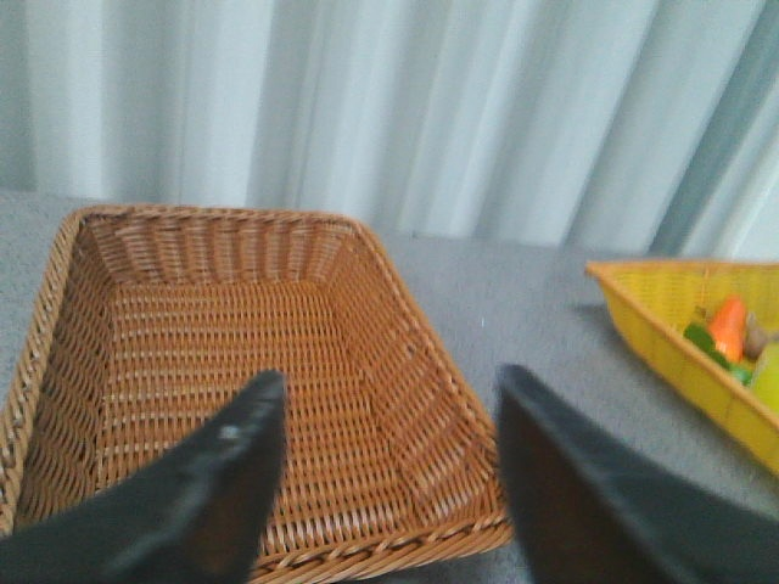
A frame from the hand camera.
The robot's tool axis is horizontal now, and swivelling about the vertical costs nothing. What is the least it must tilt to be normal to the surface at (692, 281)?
About 16 deg
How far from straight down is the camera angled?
About 60 deg
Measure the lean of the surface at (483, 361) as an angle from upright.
About 90 deg
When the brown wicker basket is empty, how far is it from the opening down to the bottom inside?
About 2.1 inches
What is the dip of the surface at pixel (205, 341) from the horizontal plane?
About 2 deg
